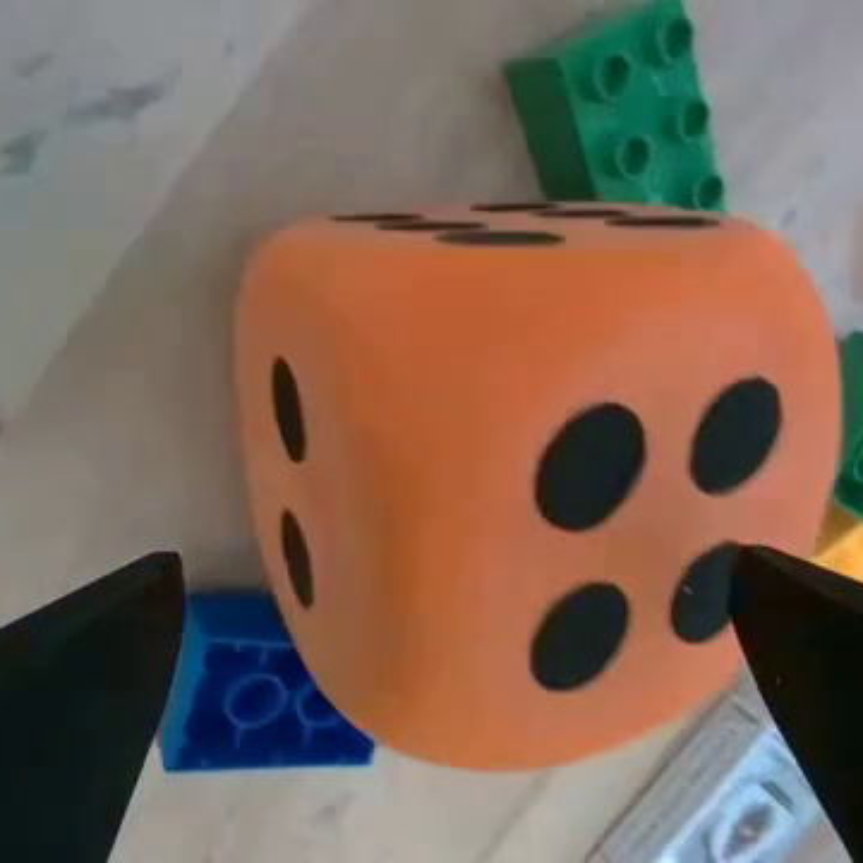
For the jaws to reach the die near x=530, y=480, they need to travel 1 cm right, 2 cm up and 1 cm back.
